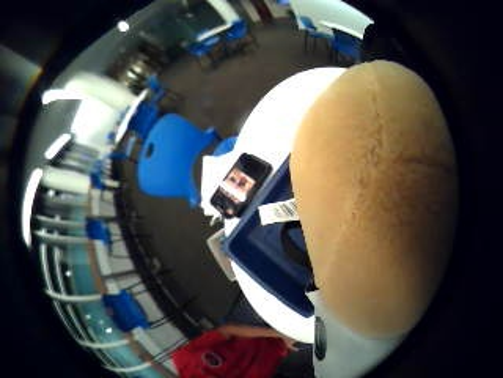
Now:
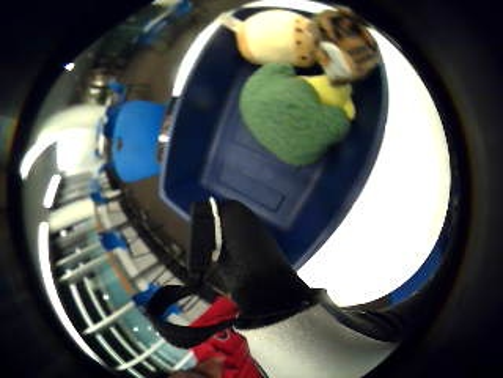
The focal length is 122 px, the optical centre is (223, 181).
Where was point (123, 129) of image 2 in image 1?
[159, 138]
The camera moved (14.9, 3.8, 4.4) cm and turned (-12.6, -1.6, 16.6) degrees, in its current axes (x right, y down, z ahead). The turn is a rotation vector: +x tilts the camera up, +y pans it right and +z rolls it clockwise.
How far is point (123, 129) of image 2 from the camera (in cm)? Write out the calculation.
In image 1: (159, 138)
Lens distortion: too large to triangulate
Estimated depth ≈ 51.7 cm
